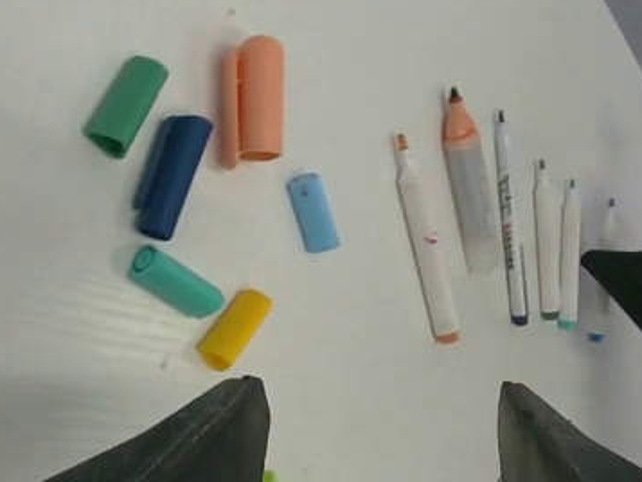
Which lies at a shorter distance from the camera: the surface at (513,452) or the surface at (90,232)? The surface at (513,452).
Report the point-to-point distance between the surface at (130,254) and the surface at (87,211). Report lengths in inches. About 0.7 inches.
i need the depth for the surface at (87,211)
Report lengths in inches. About 8.4 inches.
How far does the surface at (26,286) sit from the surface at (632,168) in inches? About 23.4 inches.
